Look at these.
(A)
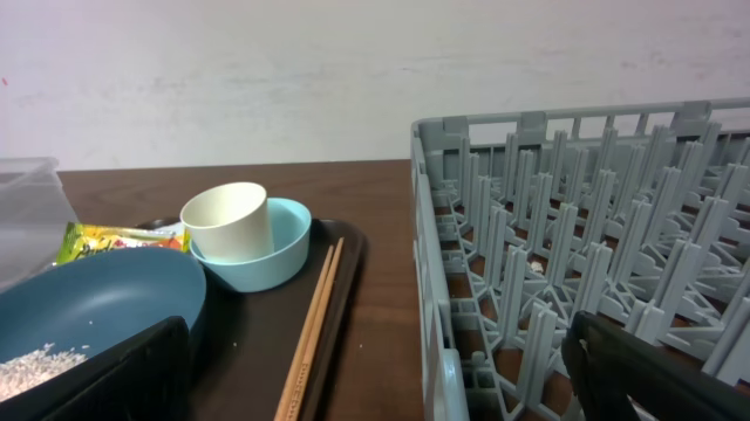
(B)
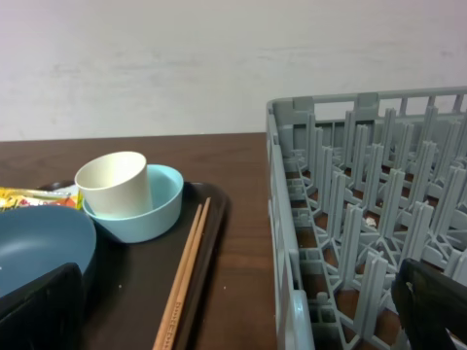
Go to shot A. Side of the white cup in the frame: left.
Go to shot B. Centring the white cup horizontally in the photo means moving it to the right.
